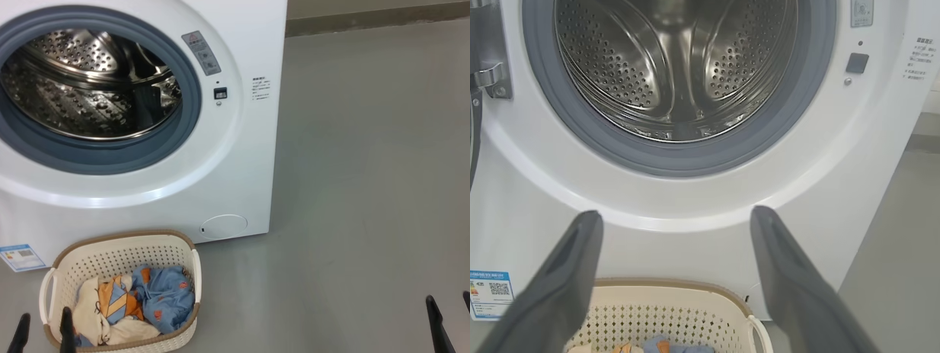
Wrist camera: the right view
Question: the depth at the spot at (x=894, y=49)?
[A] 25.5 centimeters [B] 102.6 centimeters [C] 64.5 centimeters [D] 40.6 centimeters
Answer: [D]

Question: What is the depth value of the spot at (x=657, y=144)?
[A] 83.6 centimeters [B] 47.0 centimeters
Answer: [B]

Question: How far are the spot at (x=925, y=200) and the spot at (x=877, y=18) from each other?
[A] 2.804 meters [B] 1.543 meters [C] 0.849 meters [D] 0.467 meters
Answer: [C]

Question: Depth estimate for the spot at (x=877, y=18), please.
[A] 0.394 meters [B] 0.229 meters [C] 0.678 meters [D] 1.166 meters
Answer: [A]

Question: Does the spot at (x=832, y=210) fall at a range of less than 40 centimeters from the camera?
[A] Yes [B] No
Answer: [B]

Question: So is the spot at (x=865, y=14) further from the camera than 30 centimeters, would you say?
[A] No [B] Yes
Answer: [B]

